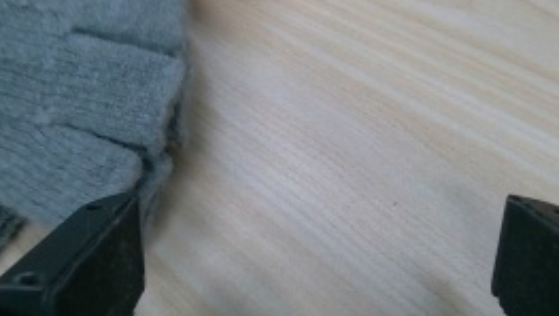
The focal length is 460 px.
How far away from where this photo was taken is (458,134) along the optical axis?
138 mm

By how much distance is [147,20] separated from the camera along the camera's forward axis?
0.133m

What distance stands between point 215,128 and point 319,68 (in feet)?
0.129

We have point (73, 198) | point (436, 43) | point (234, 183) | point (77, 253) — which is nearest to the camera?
point (77, 253)

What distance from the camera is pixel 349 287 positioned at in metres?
0.117

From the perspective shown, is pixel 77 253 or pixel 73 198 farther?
pixel 73 198

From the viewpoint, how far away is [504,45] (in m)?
0.154

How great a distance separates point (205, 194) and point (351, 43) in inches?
2.80

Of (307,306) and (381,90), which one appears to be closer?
(307,306)

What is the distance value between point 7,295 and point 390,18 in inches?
5.62

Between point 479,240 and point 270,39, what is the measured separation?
3.60 inches

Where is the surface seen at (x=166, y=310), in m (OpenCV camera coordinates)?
(-0.029, 0.039, 0.116)

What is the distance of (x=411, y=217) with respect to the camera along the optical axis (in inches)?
4.96

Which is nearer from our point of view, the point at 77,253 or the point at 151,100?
the point at 77,253

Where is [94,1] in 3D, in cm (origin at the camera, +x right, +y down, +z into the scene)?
(-5.1, -4.4, 13.0)

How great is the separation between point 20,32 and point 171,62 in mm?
40

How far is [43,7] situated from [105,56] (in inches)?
0.85

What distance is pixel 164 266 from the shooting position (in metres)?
0.122

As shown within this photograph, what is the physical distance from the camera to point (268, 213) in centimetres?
12.8

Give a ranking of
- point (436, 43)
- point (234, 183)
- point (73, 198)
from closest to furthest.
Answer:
1. point (73, 198)
2. point (234, 183)
3. point (436, 43)

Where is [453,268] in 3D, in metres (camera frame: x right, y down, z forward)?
(0.045, 0.029, 0.119)

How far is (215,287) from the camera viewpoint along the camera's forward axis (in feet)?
0.389

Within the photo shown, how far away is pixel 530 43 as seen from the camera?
0.154 meters
